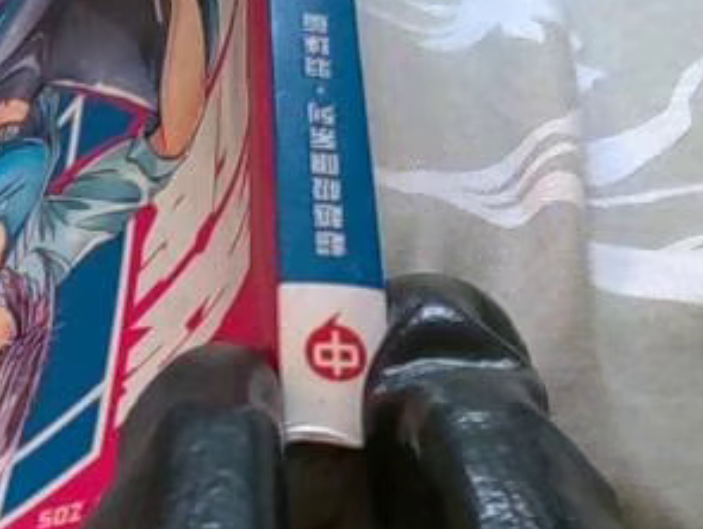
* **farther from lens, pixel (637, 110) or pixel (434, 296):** pixel (637, 110)
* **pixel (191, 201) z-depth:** 0.159 meters
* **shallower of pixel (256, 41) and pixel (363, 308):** pixel (363, 308)
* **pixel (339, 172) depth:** 0.107 meters
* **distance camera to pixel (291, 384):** 0.088 meters
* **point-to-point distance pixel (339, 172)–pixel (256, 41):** 0.031 meters
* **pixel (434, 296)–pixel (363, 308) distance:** 0.007 meters
